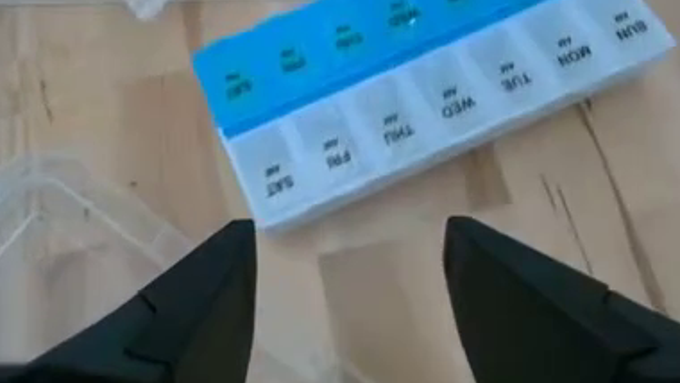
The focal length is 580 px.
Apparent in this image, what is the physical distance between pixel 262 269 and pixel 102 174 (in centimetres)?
9.3

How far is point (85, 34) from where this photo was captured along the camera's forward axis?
0.302 m

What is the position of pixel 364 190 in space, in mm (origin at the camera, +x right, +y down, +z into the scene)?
(9, -1, 241)

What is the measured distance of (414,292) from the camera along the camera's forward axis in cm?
25.2

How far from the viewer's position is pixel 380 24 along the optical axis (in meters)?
0.255

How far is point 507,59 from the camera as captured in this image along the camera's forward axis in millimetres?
246

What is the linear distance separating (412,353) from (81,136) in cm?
18.8

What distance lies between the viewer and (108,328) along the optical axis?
0.065m

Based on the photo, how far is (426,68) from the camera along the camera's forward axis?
24.7 centimetres

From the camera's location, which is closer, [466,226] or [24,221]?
[466,226]

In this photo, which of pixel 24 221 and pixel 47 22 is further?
pixel 47 22

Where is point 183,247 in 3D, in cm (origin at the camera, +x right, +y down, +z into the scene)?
(-7.1, 2.5, 26.3)

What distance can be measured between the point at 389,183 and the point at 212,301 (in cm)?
17.8

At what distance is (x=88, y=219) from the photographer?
10.61 inches

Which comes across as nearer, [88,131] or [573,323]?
[573,323]

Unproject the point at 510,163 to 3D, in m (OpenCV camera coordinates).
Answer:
(0.076, -0.013, 0.267)

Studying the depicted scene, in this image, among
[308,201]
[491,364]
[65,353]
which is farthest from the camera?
[308,201]

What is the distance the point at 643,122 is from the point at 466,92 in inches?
3.47

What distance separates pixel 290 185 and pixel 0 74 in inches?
7.29

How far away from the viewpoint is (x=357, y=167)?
0.235 metres

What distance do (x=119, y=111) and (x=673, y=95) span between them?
0.262 m

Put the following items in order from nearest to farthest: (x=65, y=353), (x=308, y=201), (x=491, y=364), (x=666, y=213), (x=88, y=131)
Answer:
1. (x=65, y=353)
2. (x=491, y=364)
3. (x=308, y=201)
4. (x=666, y=213)
5. (x=88, y=131)

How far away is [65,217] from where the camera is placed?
0.887 ft
